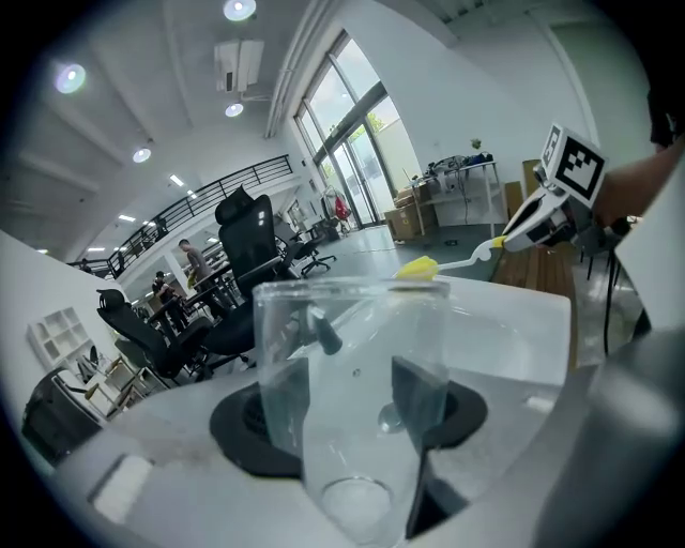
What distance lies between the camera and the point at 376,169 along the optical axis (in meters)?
3.06

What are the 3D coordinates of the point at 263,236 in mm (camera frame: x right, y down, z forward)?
(-493, -256, 860)

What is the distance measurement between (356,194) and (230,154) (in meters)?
4.44

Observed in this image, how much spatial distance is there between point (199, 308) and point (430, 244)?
209.12 inches

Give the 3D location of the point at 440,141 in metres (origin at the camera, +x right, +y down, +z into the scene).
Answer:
(1.242, -1.875, 1.609)

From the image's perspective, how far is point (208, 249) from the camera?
451.6 centimetres

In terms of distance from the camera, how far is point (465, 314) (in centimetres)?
27.2

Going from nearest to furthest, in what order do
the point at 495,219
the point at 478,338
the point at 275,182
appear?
the point at 478,338, the point at 495,219, the point at 275,182

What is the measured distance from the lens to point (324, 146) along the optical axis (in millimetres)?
3584

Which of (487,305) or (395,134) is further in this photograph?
(395,134)

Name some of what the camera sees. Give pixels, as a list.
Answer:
- clear cup [352, 352]

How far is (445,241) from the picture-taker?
5.652 ft

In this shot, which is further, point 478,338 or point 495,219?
point 495,219

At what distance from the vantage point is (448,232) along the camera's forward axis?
191.3cm

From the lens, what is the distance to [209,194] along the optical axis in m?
3.83

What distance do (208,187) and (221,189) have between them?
434mm

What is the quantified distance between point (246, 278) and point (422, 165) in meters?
2.74

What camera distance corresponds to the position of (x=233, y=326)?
2.212 feet
